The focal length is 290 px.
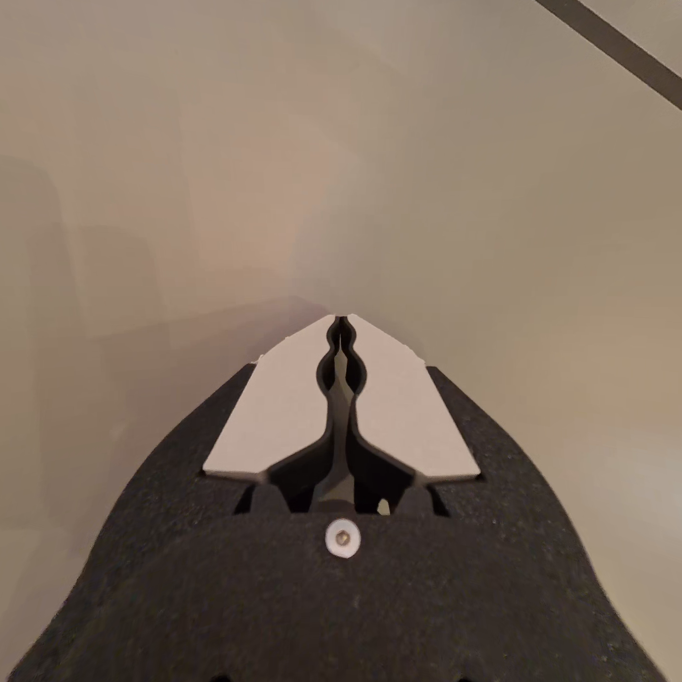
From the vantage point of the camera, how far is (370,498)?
5.30 inches

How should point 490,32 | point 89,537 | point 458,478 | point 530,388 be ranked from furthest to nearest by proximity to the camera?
1. point 490,32
2. point 530,388
3. point 89,537
4. point 458,478

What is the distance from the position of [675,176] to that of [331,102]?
29.9cm

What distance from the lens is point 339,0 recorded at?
0.709 feet

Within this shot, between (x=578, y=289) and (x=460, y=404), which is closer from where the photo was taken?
(x=460, y=404)

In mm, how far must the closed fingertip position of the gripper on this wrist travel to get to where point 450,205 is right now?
117

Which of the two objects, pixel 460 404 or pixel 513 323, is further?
pixel 513 323

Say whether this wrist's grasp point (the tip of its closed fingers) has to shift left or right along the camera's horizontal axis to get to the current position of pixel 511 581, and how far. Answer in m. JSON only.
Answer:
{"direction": "right", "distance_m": 0.026}

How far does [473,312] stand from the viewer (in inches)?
6.83

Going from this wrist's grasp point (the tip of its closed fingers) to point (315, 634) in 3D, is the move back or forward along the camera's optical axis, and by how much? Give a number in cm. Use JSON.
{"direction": "back", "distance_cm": 10.4}

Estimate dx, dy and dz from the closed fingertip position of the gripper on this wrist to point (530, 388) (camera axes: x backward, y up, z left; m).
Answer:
(-0.025, -0.038, -0.111)

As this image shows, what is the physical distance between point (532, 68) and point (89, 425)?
1.306 feet

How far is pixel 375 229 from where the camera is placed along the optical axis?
0.174 metres

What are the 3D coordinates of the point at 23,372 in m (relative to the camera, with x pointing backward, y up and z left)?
(-0.122, -0.013, 0.135)

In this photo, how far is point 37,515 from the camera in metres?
0.111

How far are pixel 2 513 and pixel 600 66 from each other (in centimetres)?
51.0

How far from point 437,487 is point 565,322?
0.593ft

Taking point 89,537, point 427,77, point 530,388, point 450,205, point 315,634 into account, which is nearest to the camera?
point 315,634

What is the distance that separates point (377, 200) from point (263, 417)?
0.156 metres

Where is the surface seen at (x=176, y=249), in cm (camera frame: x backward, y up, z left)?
(-14.7, 4.7, 8.5)

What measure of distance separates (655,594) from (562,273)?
0.609 ft

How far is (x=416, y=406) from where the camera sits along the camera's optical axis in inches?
3.13

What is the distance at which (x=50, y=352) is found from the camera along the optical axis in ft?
0.411

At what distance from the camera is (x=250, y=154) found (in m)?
0.170

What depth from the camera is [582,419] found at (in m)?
0.170

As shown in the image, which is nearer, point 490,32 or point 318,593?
point 318,593

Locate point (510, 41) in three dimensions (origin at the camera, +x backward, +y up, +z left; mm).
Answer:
(-246, 258, -146)
